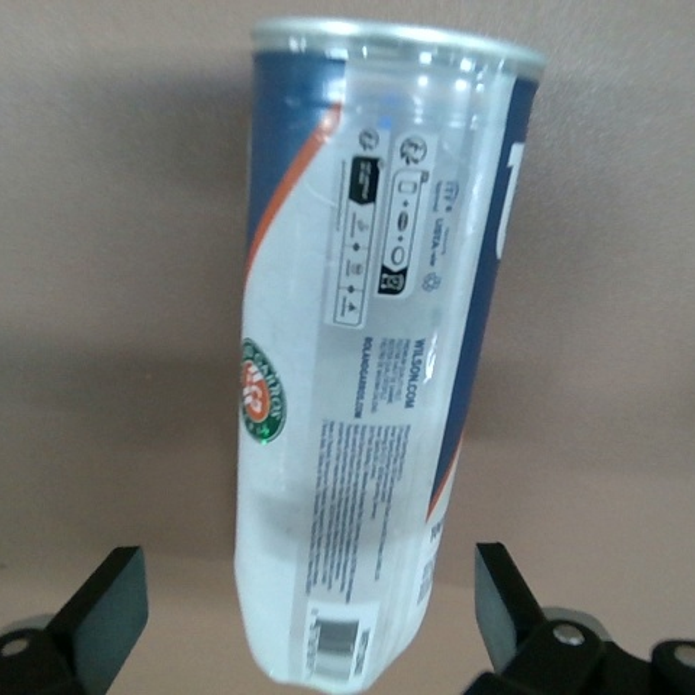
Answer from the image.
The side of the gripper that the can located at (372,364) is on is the right.
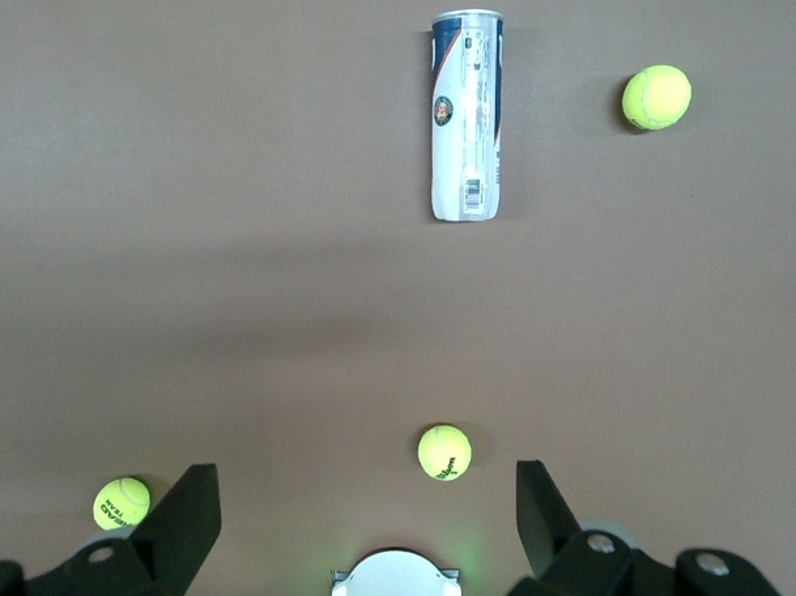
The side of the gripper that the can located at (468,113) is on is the right.
